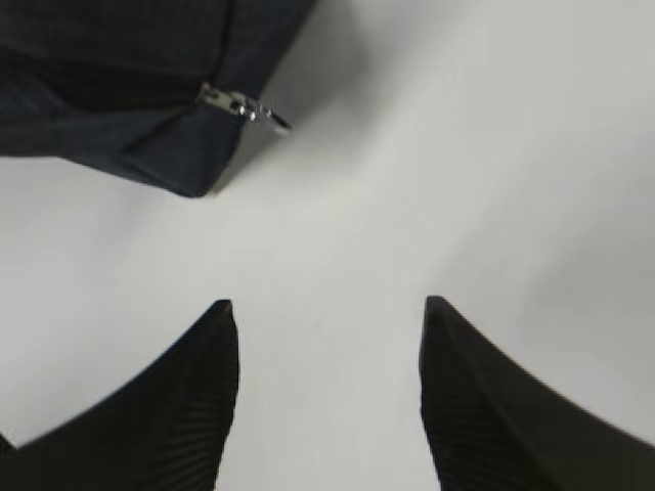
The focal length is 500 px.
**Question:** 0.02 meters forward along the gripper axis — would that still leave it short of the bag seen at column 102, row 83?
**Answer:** yes

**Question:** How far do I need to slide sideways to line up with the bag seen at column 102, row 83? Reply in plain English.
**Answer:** Lining my fingers up with the bag seen at column 102, row 83 takes a sideways move of 0.057 meters left.

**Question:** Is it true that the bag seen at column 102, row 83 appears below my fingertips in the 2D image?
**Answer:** No.

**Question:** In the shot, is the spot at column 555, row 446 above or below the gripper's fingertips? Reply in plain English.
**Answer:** In the shot, the spot at column 555, row 446 is below the gripper's fingertips.

